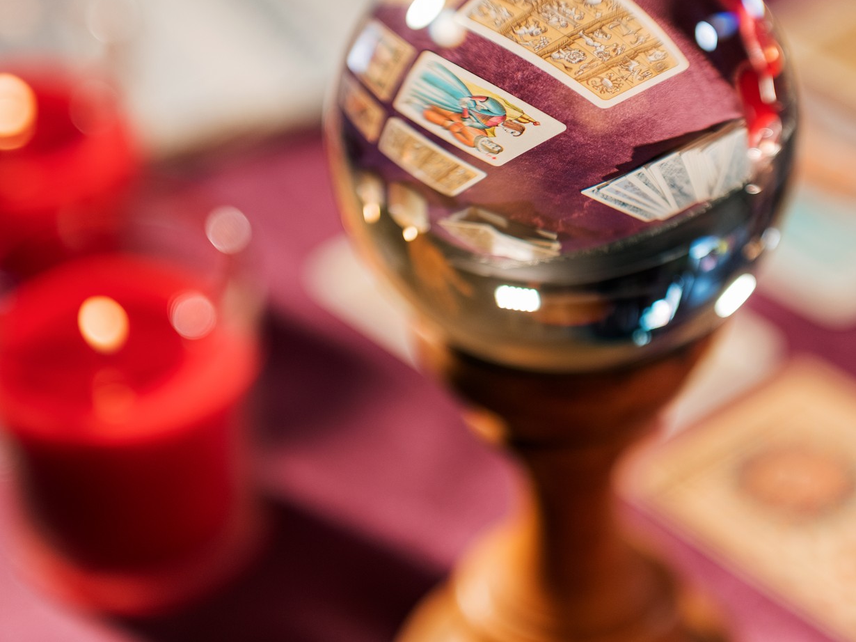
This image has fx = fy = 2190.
depth from camera for the red candle at (124,428)
No need to be exact.
The red candle at (124,428) has a depth from the camera of 0.41m.
Give me the direct distance from the red candle at (124,428) to the crystal ball at (566,136). No need to be exact.
From the red candle at (124,428) to the crystal ball at (566,136) it is 0.13m.
What gripper opening do I need for the red candle at (124,428)? No need to be exact.
A grasp on the red candle at (124,428) requires a jaw opening of about 0.05m.
Can you estimate how long the red candle at (124,428) is? No need to be exact.
At full length, the red candle at (124,428) measures close to 0.07m.
Which is more close to camera, the crystal ball or the tarot card at (392,332)?
Of the crystal ball and the tarot card at (392,332), the camera is closer to the crystal ball.
